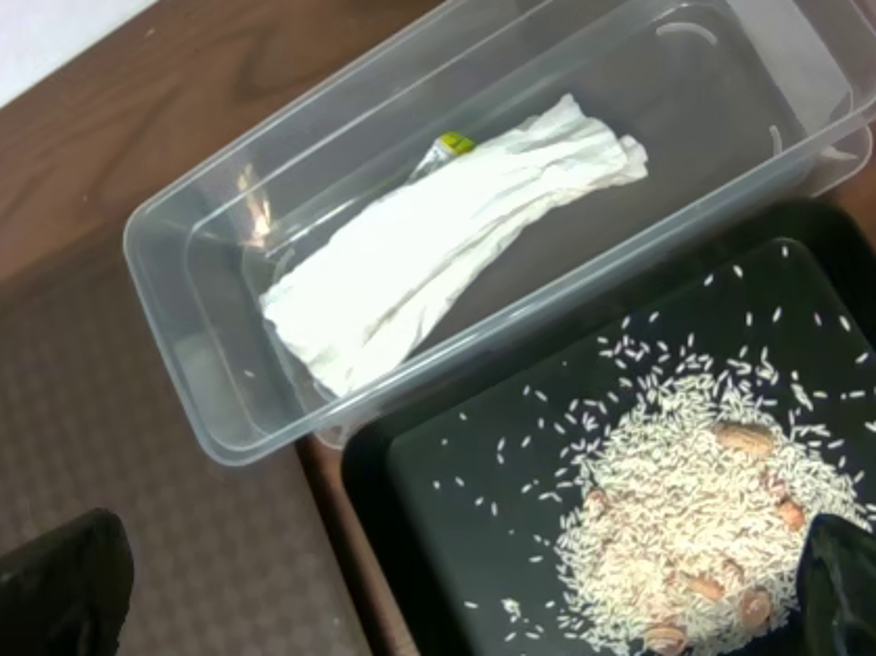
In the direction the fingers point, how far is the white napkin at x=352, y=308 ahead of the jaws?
approx. 0.250 m

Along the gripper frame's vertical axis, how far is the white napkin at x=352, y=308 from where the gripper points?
0.066 m down

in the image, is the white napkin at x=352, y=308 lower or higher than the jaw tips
higher

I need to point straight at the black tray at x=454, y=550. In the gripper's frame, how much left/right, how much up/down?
0.002 m left / 0.191 m down

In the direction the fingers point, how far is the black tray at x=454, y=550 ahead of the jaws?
approx. 0.210 m

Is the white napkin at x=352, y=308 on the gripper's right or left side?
left

